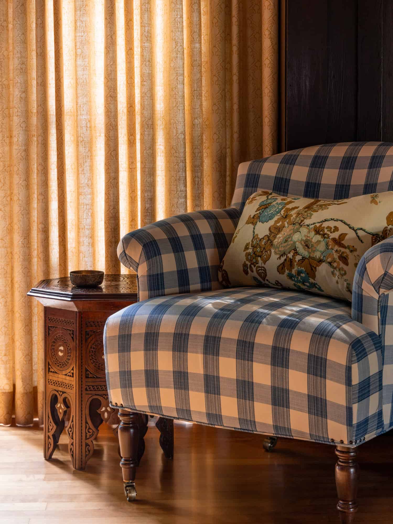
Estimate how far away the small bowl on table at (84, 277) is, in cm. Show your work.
Endpoints: (69, 278), (103, 278)
Actual size ~ 9.6 cm
Size in the image = 103 - 69 = 34 px
Focal length ~ 1320 px
Distance = focal length * actual size / size in the image = 1320 * 9.6 / 34 = 372.7 cm
